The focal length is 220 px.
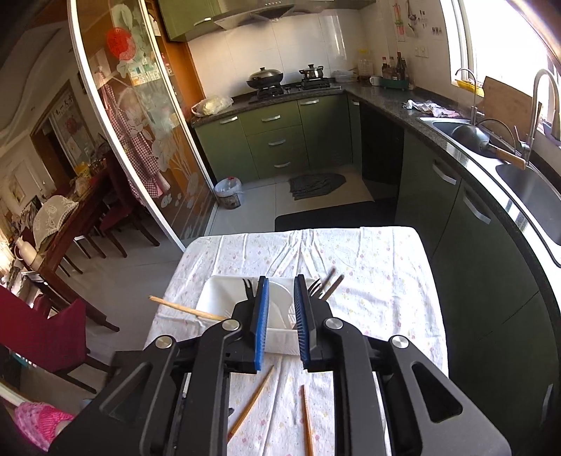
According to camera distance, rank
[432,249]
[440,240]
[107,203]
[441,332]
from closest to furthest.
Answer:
[441,332] < [440,240] < [432,249] < [107,203]

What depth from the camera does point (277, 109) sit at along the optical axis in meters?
1.496

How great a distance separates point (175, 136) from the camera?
135.5 cm

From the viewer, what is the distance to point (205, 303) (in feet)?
0.816

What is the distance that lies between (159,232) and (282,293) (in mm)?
2066

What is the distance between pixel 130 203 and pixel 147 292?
73.2 cm

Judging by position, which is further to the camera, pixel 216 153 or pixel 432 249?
pixel 216 153

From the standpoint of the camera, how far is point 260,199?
1.900 m

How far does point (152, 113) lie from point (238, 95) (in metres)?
1.065

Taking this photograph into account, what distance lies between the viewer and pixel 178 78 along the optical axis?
1367mm

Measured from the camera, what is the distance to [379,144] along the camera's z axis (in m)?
1.088

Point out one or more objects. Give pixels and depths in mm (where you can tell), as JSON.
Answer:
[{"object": "basket", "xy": [224, 298], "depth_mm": 280}, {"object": "sink", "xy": [526, 186]}, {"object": "glass sliding door", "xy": [140, 140]}]

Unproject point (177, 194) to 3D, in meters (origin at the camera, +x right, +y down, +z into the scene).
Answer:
(-0.686, -0.255, 1.347)

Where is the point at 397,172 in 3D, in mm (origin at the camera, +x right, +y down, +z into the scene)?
(600, -296, 944)

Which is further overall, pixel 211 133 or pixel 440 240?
pixel 211 133

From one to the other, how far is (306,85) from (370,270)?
1.732 meters

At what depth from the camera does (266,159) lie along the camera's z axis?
182.2cm

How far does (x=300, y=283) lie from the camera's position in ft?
0.361
